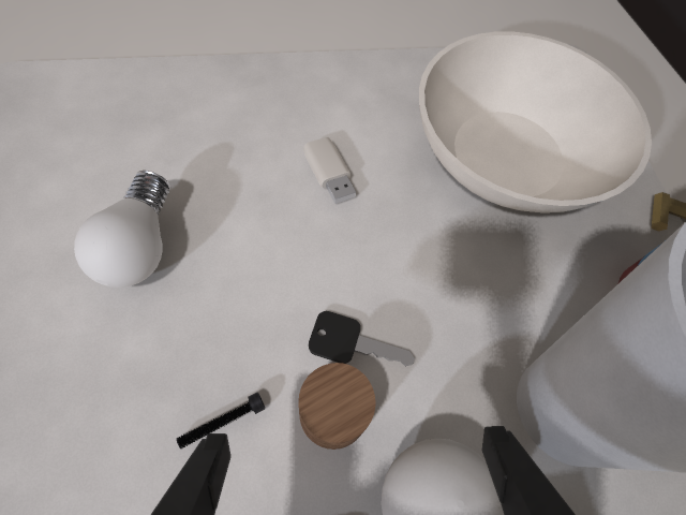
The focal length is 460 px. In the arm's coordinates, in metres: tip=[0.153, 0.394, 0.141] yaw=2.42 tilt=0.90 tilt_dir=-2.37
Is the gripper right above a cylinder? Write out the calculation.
Cylinder: at (336, 406)
Where the gripper would land if lowered straight down: (340, 460)
Offset right in the picture ≈ -0.002 m
Offset up in the picture ≈ 0.016 m
Picture right, in the arm's axes = (cos(yaw), sin(yaw)) = (cos(2.42), sin(2.42)) = (-0.751, 0.661)
Picture up, in the arm's axes = (-sin(yaw), cos(yaw)) = (-0.661, -0.751)
Move = offset right * picture right + offset up * picture up = -0.002 * (-0.751, 0.661) + 0.016 * (-0.661, -0.751) = (-0.009, -0.013) m
Target = tip + move = (0.153, 0.394) + (-0.009, -0.013) = (0.144, 0.381) m
Distance to move = sqrt((-0.009)^2 + (-0.013)^2) = 0.016 m
Lined up (within 0.02 m)? 0.016 < 0.02, so yes
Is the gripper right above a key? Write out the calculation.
Key: at (349, 341)
Where the gripper would land if lowered straight down: (340, 460)
Offset right in the picture ≈ 0.005 m
Offset up in the picture ≈ 0.049 m
Picture right, in the arm's axes = (cos(yaw), sin(yaw)) = (cos(2.42), sin(2.42)) = (-0.751, 0.661)
Picture up, in the arm's axes = (-sin(yaw), cos(yaw)) = (-0.661, -0.751)
Move = offset right * picture right + offset up * picture up = 0.005 * (-0.751, 0.661) + 0.049 * (-0.661, -0.751) = (-0.036, -0.033) m
Target = tip + move = (0.153, 0.394) + (-0.036, -0.033) = (0.117, 0.361) m
Distance to move = sqrt((-0.036)^2 + (-0.033)^2) = 0.049 m
Lined up (within 0.02 m)? 0.049 >= 0.02, so no
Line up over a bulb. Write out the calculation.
Bulb: at (124, 235)
Where the gripper would land if lowered straight down: (340, 460)
Offset right in the picture ≈ -0.089 m
Offset up in the picture ≈ 0.084 m
Picture right, in the arm's axes = (cos(yaw), sin(yaw)) = (cos(2.42), sin(2.42)) = (-0.751, 0.661)
Picture up, in the arm's axes = (-sin(yaw), cos(yaw)) = (-0.661, -0.751)
Move = offset right * picture right + offset up * picture up = -0.089 * (-0.751, 0.661) + 0.084 * (-0.661, -0.751) = (0.011, -0.122) m
Target = tip + move = (0.153, 0.394) + (0.011, -0.122) = (0.164, 0.272) m
Distance to move = sqrt(0.011^2 + (-0.122)^2) = 0.122 m
Lined up before moving (within 0.02 m)? 0.122 >= 0.02, so no
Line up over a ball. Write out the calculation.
Ball: at (440, 482)
Where the gripper would land if lowered straight down: (340, 460)
Offset right in the picture ≈ 0.029 m
Offset up in the picture ≈ -0.010 m
Picture right, in the arm's axes = (cos(yaw), sin(yaw)) = (cos(2.42), sin(2.42)) = (-0.751, 0.661)
Picture up, in the arm's axes = (-sin(yaw), cos(yaw)) = (-0.661, -0.751)
Move = offset right * picture right + offset up * picture up = 0.029 * (-0.751, 0.661) + (-0.010) * (-0.661, -0.751) = (-0.015, 0.027) m
Target = tip + move = (0.153, 0.394) + (-0.015, 0.027) = (0.138, 0.421) m
Distance to move = sqrt((-0.015)^2 + 0.027^2) = 0.031 m
Lined up before moving (within 0.02 m)? 0.031 >= 0.02, so no
